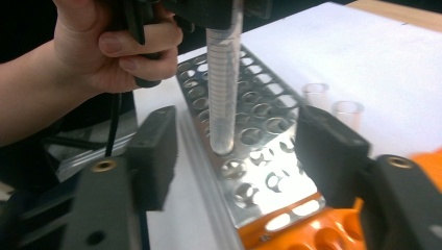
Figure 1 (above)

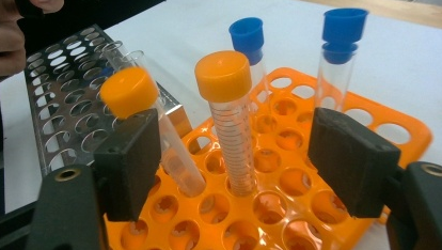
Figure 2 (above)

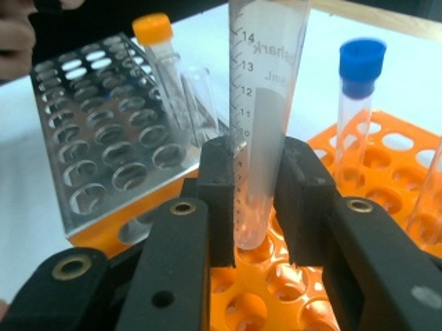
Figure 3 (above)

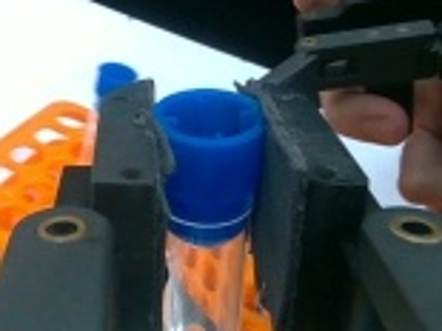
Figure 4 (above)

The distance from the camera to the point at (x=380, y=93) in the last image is two hundred forty-eight millimetres.
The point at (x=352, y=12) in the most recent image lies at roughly two hundred forty-eight millimetres from the camera.
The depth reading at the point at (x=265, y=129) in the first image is one hundred eighty-eight millimetres.
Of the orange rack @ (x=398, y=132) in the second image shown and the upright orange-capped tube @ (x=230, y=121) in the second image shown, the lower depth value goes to the upright orange-capped tube.
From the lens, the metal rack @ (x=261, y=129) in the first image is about one hundred eighty-nine millimetres away.
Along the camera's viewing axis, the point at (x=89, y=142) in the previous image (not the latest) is one hundred ninety millimetres out.
